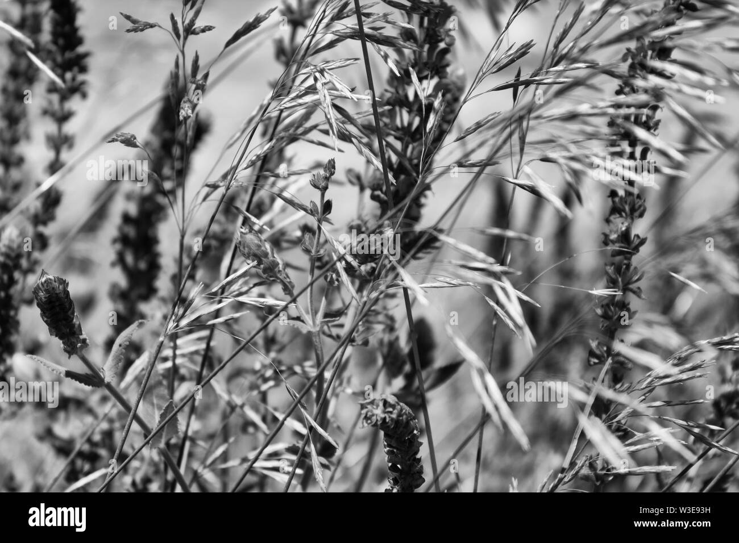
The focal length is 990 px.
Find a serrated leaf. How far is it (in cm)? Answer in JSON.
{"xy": [69, 372], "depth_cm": 32.6}
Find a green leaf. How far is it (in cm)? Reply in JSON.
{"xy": [119, 351], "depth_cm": 33.8}
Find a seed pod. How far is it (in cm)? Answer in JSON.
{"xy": [397, 441], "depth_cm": 32.3}
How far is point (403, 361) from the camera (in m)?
0.43
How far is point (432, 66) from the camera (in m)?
0.37
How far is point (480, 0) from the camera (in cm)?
36.3
